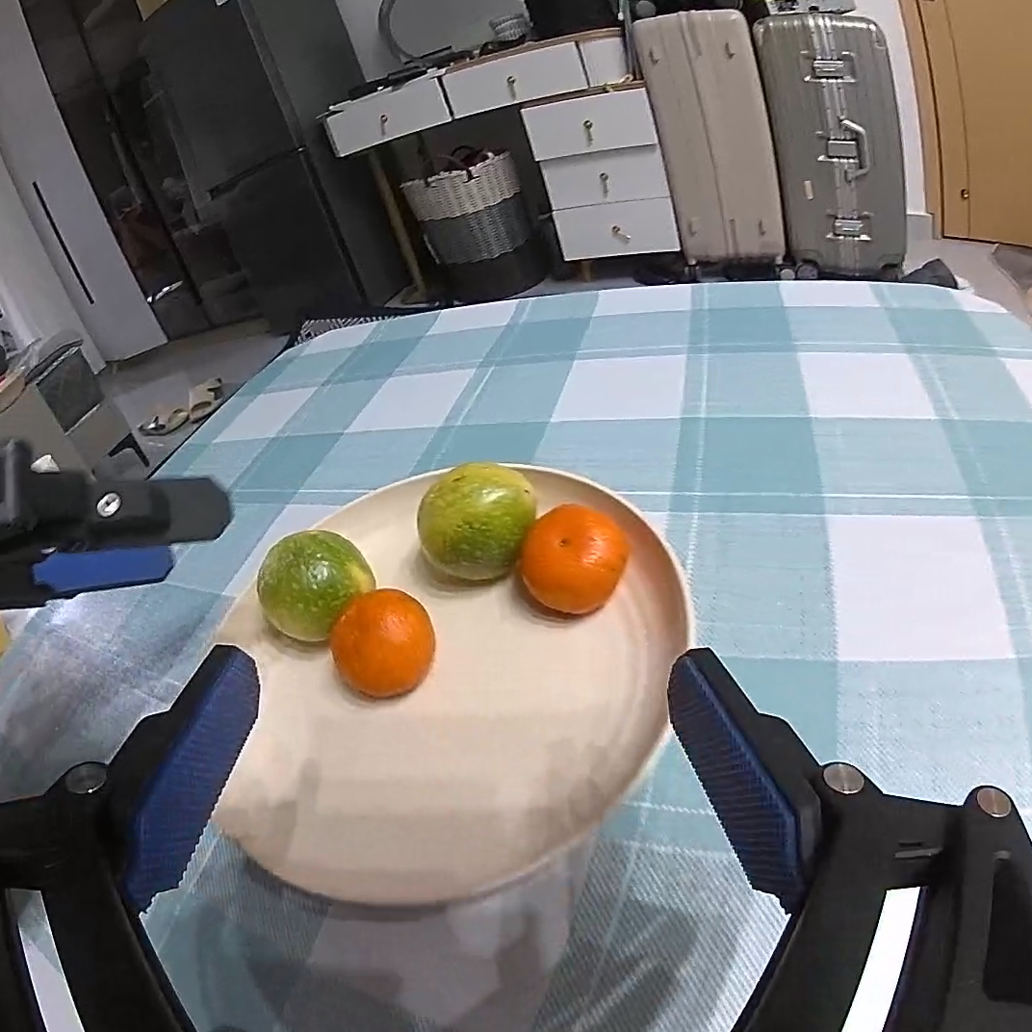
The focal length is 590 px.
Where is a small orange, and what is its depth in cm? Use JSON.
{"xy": [379, 638], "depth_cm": 20.6}
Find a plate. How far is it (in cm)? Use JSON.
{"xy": [444, 790], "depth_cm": 18.6}
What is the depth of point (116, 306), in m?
2.55
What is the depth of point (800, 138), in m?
1.06
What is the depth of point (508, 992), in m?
0.13
